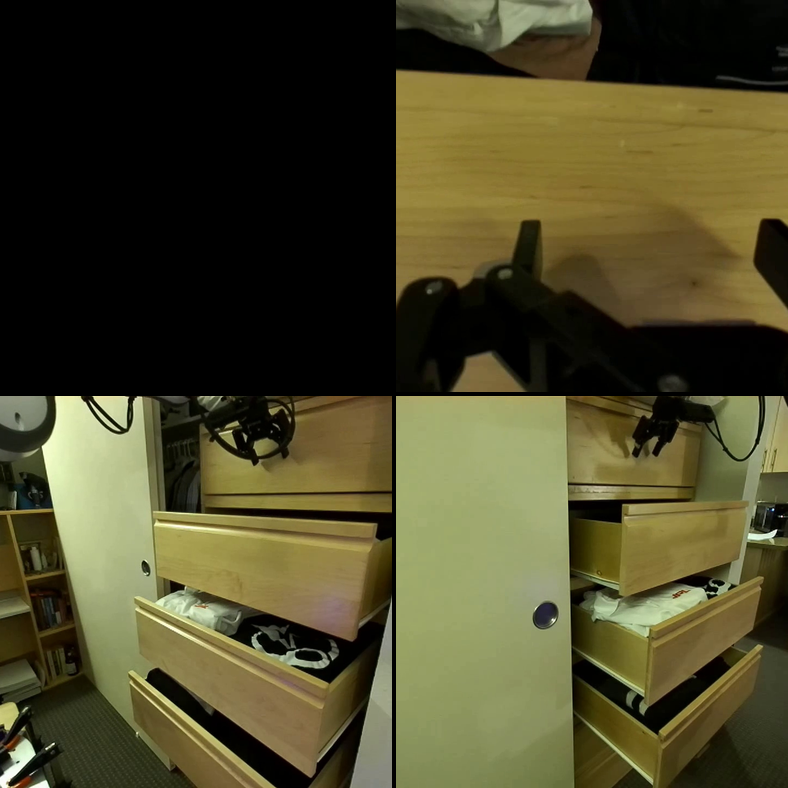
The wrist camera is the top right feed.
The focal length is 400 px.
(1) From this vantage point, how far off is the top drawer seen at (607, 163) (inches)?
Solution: 8.6
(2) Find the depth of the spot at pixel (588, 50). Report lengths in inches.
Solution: 14.5
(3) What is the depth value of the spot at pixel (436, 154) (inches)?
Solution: 8.5
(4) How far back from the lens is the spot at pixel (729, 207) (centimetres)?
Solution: 20.9
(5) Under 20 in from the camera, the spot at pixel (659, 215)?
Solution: yes
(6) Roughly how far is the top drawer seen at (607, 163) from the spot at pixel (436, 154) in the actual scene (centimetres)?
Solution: 9.4
